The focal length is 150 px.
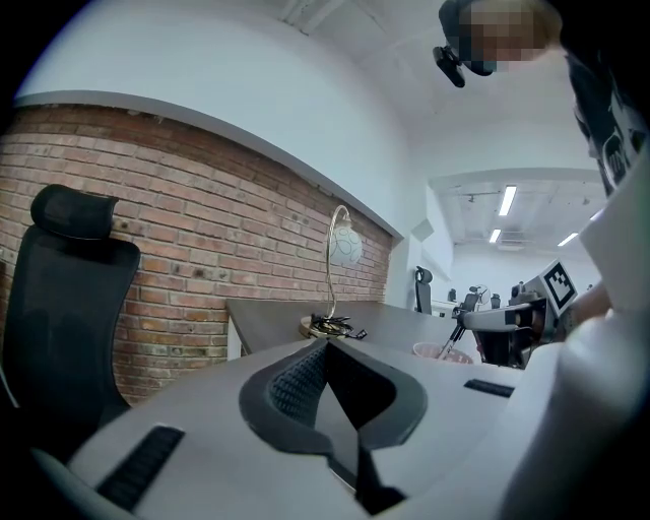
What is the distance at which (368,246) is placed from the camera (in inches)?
49.66

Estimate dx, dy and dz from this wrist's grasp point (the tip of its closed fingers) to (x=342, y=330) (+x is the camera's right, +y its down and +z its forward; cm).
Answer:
(4.5, 16.0, 32.0)

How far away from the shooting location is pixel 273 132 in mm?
545

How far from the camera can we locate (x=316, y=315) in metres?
0.452

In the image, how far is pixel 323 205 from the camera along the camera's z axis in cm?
92.8

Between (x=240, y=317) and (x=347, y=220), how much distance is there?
18.54 inches

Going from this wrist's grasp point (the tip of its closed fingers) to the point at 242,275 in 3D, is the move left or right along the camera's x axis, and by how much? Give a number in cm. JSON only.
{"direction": "left", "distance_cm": 37.9}

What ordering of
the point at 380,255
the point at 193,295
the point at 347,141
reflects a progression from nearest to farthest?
the point at 193,295 < the point at 347,141 < the point at 380,255

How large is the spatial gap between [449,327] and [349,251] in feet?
2.398

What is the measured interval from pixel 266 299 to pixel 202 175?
632mm

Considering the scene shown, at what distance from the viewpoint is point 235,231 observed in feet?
1.987

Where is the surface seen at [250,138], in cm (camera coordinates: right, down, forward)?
(-31.8, -51.6, 51.2)

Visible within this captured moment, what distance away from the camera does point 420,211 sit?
1.379 metres

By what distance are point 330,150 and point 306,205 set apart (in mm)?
351

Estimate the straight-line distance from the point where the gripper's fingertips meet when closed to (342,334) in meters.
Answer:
0.337

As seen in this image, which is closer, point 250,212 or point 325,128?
point 250,212

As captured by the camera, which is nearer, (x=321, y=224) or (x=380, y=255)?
(x=321, y=224)

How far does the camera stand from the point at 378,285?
1.400 m

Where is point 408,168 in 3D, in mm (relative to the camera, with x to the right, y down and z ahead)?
(1029, -1127, 1581)

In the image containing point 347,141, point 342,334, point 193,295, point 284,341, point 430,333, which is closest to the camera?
point 284,341

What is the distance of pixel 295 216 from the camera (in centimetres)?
80.1

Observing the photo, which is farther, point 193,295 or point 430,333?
point 430,333

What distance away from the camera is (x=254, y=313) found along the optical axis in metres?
0.490

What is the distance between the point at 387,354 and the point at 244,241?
0.695 m

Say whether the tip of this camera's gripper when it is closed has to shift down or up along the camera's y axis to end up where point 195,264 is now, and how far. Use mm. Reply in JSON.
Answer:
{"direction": "up", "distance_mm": 33}

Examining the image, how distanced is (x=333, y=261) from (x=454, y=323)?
0.907 meters

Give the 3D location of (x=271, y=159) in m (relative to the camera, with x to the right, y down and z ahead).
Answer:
(-0.276, -0.515, 0.685)
